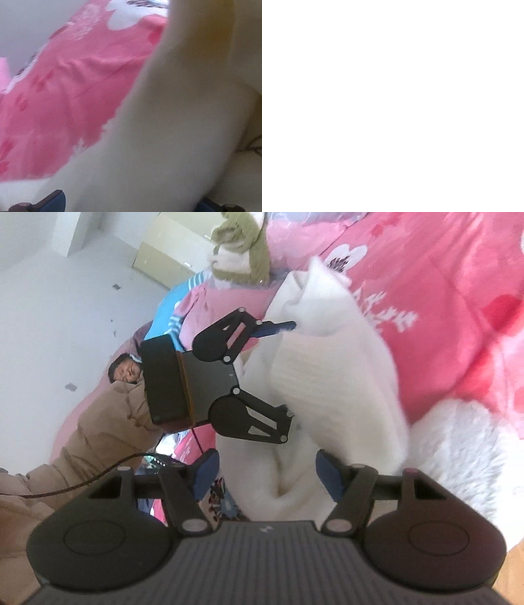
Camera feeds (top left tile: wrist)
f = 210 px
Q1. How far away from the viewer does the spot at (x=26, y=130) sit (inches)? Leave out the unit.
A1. 14.9

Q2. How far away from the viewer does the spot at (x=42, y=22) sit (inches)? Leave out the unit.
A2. 46.5

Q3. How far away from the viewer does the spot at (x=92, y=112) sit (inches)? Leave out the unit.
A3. 10.4

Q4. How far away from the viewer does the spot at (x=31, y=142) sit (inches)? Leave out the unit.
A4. 13.2

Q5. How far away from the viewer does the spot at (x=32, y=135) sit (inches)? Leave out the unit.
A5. 13.8

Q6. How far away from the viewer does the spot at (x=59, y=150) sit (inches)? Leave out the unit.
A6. 10.5

